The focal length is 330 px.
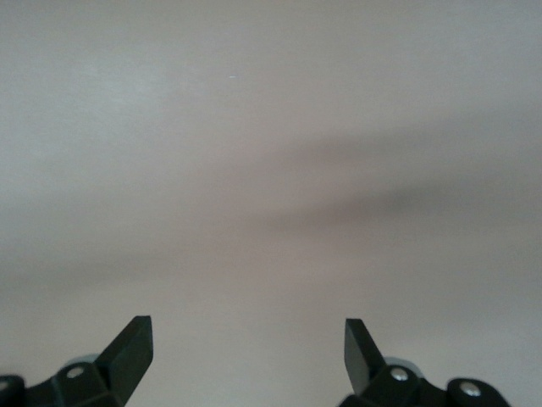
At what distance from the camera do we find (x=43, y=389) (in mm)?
103

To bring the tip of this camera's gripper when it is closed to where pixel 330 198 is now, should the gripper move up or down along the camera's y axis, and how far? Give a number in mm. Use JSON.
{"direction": "up", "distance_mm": 68}

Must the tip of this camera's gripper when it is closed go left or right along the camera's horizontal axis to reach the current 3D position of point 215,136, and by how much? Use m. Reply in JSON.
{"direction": "left", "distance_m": 0.061}

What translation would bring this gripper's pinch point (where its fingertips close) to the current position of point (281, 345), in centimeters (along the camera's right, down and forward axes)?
(2.4, 15.5, 33.5)

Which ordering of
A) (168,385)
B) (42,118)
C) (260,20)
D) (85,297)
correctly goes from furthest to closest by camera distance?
1. (168,385)
2. (85,297)
3. (42,118)
4. (260,20)

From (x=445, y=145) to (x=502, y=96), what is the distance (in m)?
0.085

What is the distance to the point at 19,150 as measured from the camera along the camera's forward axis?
408 mm

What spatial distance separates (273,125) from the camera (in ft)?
1.323

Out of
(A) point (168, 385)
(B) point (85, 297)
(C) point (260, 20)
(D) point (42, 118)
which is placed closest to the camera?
(C) point (260, 20)

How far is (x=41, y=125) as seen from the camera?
0.399 m

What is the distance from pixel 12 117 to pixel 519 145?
24.93 inches

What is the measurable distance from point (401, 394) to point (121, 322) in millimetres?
483

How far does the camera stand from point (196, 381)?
517 mm

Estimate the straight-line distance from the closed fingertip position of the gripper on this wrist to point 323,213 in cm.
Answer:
28.8

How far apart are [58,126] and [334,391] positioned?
0.553 meters

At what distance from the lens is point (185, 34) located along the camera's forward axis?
372mm

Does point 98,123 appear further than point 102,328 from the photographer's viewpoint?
No

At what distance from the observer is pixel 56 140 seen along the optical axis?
405 millimetres

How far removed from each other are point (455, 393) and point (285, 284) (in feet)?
1.244

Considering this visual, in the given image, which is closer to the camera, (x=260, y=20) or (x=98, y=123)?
(x=260, y=20)

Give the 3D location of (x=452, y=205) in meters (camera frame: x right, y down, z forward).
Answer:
(0.240, 0.001, 0.436)

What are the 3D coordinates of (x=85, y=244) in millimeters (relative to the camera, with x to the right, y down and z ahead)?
(-257, 54, 446)

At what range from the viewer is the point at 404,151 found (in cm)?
41.4

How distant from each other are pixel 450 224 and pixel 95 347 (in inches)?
21.63

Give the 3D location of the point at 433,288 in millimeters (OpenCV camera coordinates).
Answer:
(232, 122, 473)

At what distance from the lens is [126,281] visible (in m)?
0.463
